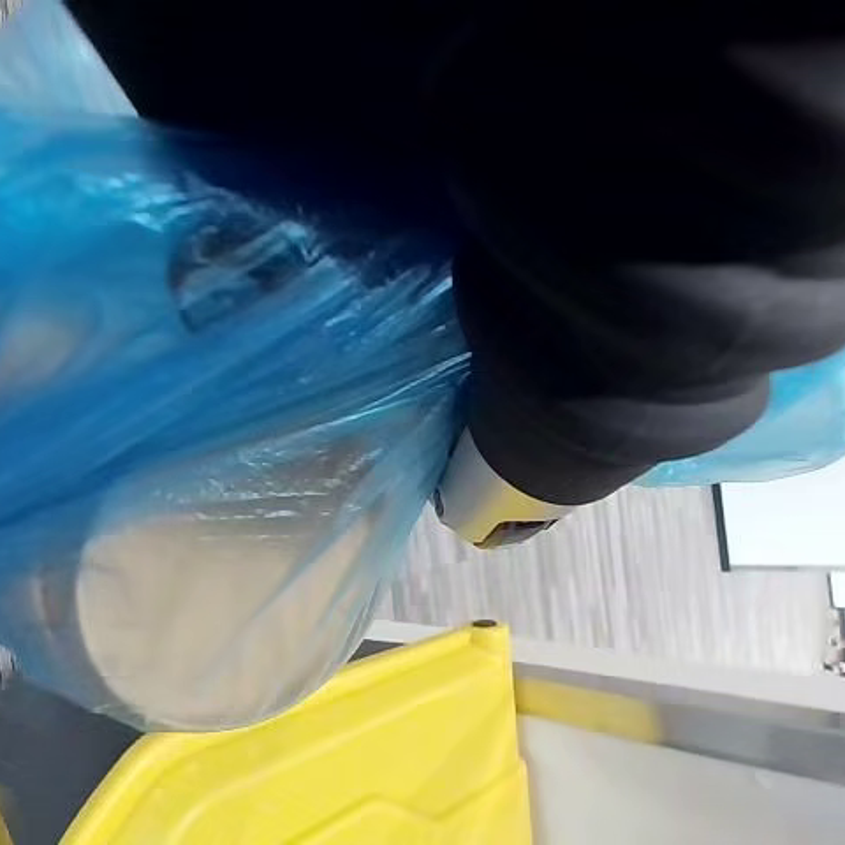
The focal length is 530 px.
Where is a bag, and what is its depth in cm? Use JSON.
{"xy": [185, 386], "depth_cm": 7.4}
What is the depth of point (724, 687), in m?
0.369
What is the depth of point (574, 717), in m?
0.412
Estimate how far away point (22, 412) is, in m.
0.070
